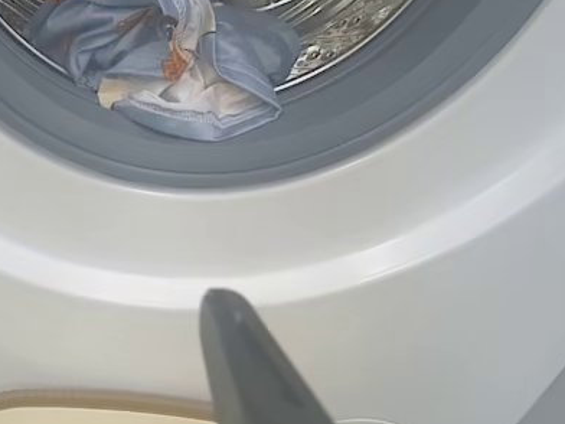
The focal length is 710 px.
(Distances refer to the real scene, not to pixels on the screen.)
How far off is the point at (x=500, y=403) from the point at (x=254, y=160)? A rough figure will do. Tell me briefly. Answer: Looks like 25 centimeters.
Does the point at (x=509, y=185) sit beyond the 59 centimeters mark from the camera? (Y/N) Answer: N.
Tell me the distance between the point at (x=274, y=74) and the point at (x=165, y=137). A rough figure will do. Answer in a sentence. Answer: My estimate is 8 centimeters.
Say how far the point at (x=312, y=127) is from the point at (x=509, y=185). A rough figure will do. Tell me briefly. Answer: Around 11 centimeters, point to point.
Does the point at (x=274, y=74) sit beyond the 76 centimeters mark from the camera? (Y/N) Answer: N.
